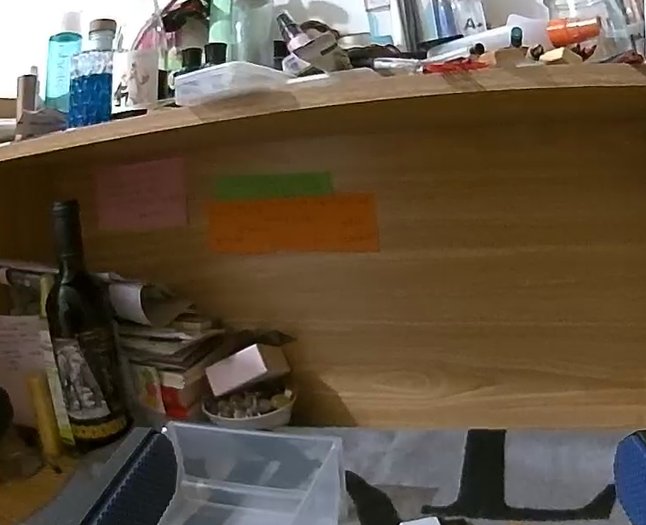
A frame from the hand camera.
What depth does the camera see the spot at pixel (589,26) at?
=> About 30.6 cm.
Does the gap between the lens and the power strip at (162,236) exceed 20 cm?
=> Not in the image.
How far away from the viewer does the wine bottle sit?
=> About 47.6 cm.
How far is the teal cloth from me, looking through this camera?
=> Not in the image.
